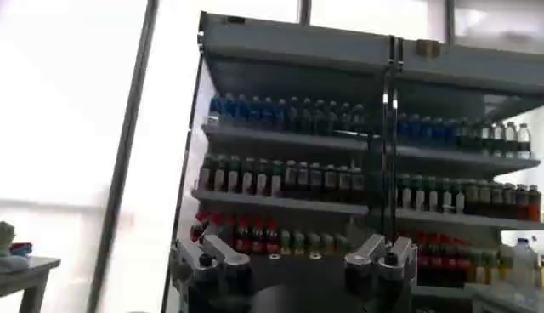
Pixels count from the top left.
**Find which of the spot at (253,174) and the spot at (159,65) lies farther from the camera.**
The spot at (159,65).

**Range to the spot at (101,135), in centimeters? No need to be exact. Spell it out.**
Two hundred three centimetres.

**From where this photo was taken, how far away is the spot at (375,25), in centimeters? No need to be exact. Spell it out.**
Two hundred twenty-one centimetres.

